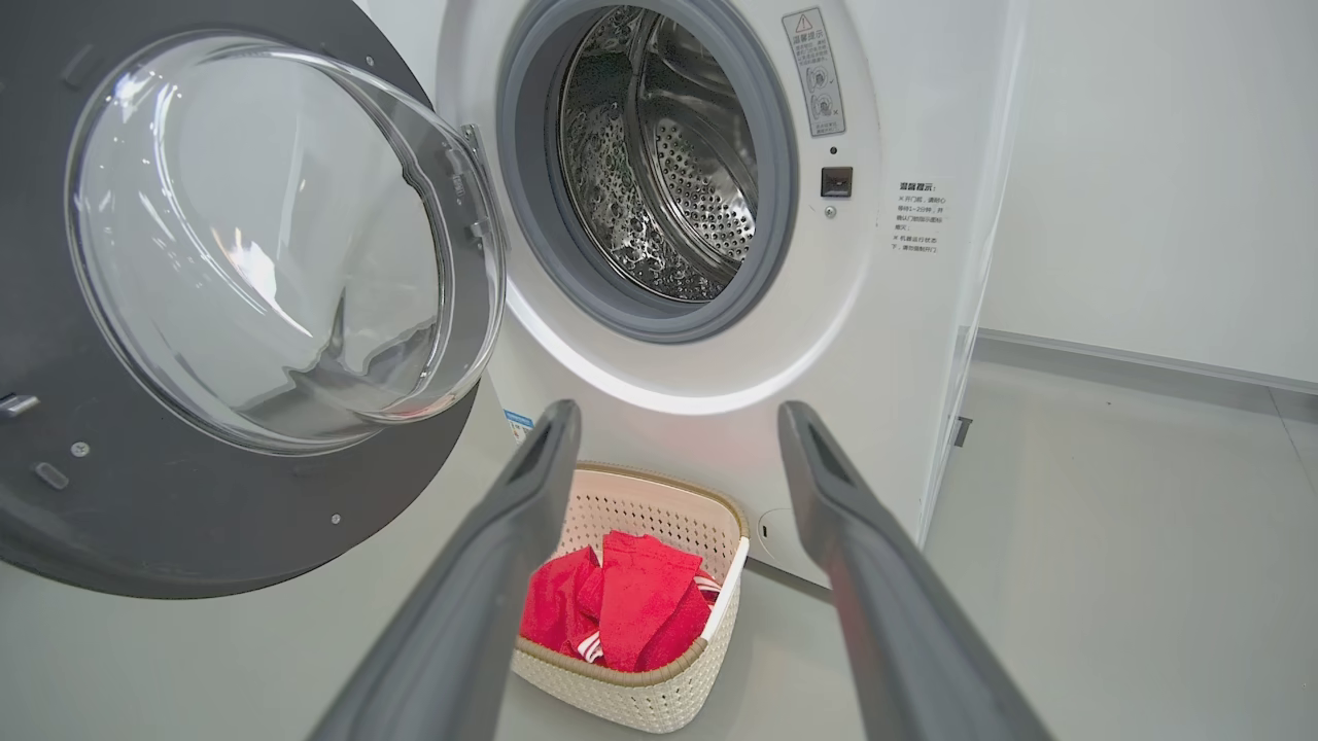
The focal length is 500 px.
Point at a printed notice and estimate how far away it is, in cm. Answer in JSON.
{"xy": [922, 209], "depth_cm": 31.2}
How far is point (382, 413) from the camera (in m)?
0.368
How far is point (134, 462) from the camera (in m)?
0.247
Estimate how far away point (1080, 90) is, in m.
0.643
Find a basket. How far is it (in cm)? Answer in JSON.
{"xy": [624, 500], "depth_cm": 59.2}
